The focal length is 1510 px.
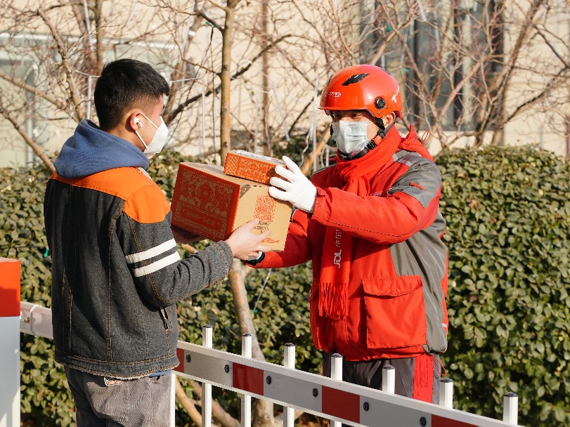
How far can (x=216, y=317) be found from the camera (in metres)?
9.80

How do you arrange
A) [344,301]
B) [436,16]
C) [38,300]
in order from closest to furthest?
1. [344,301]
2. [38,300]
3. [436,16]

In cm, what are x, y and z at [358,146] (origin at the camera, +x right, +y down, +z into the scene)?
(29, -26, 594)

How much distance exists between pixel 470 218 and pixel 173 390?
12.6 feet

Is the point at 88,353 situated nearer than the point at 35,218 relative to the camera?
Yes

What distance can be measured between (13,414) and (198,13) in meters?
2.80

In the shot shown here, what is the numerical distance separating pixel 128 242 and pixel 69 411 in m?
4.69

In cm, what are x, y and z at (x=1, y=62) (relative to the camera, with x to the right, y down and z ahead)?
(-263, -140, 1404)

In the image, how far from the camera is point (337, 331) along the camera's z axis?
5.83m

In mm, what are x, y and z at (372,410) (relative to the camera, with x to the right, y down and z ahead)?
(300, 679, 5195)

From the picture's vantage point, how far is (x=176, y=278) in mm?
4704

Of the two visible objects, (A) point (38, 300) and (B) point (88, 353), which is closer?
(B) point (88, 353)

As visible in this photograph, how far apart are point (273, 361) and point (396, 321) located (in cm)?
444

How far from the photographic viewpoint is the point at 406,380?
5752 millimetres

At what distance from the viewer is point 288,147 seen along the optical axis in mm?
12248

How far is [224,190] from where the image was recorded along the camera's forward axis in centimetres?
531

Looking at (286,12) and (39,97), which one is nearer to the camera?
(39,97)

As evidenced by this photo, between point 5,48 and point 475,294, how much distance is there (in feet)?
14.3

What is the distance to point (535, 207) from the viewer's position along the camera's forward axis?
993cm

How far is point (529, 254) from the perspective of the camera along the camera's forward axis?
9646 mm

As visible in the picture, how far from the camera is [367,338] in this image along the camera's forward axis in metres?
5.66

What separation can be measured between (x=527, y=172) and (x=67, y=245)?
6.20 m

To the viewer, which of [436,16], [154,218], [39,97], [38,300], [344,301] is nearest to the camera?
[154,218]
